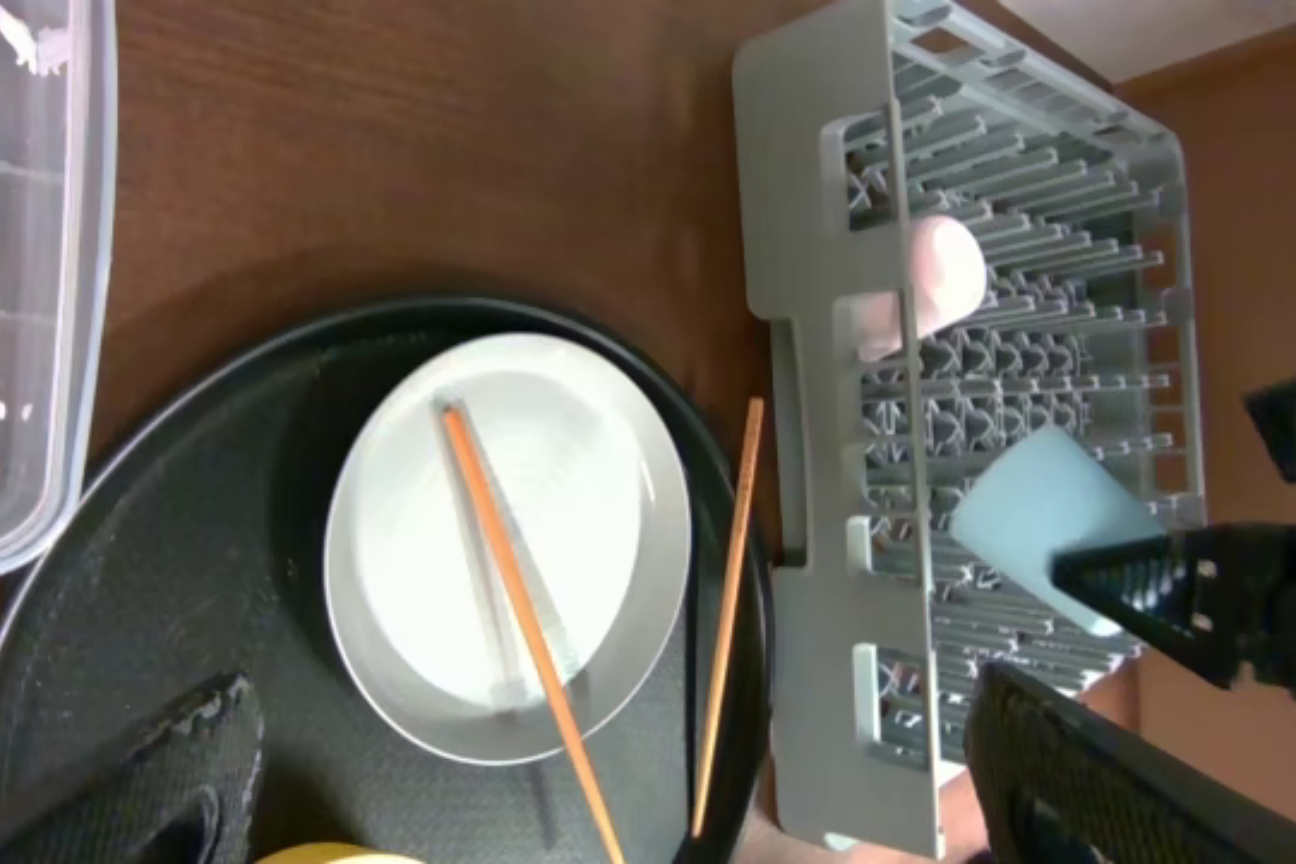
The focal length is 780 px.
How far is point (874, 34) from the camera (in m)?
0.409
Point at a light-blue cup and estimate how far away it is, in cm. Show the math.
Pixel: (1042, 507)
Edges: (1025, 587), (1105, 474)
Apparent size = √((1105 - 1025)² + (587 - 474)²) = 138 px
True size ≈ 6.5 cm
Depth = focal length · true size / apparent size = 780 · 6.5 / 138 = 36.7 cm
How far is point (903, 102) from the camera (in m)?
0.518
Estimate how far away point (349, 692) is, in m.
0.314
